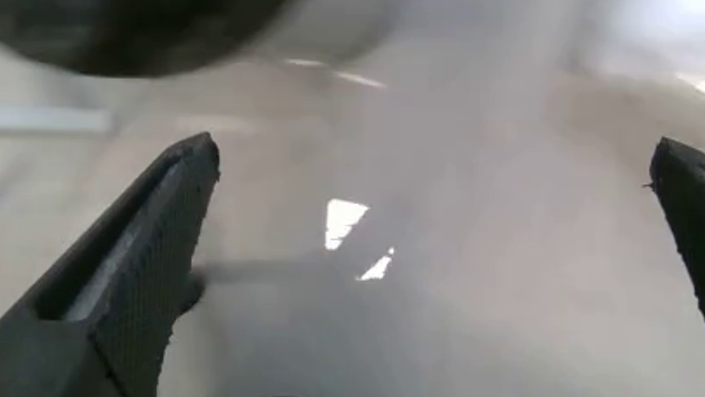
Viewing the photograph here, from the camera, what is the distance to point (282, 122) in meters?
0.559

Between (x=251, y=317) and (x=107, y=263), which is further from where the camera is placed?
(x=251, y=317)

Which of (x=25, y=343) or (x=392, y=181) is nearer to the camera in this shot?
(x=25, y=343)

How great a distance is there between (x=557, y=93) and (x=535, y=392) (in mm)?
248

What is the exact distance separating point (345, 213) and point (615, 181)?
240mm

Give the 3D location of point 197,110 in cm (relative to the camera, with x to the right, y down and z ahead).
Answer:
(-15.9, -9.1, 59.7)

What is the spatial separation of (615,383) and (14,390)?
44.5cm

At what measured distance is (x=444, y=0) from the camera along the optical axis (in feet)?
1.586

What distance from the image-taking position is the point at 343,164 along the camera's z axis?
1.758 ft

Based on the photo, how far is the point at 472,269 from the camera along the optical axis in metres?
0.487

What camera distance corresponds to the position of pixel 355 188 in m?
0.532

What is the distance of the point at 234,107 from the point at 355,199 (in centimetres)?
16.1

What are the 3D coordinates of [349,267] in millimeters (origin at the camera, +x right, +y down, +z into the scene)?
(-2, 65, 539)

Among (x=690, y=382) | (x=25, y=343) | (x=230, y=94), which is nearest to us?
(x=25, y=343)

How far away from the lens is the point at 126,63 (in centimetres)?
32.2

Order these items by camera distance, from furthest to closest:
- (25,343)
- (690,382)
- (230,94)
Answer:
(230,94), (690,382), (25,343)

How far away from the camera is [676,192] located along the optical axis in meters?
0.132

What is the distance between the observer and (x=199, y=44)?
333 mm

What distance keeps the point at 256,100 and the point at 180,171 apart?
449mm

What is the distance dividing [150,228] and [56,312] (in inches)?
0.95

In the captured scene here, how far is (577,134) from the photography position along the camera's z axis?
0.440 m

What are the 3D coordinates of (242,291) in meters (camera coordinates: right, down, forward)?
(-0.110, 0.095, 0.591)

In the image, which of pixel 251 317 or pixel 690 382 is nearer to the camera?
pixel 690 382
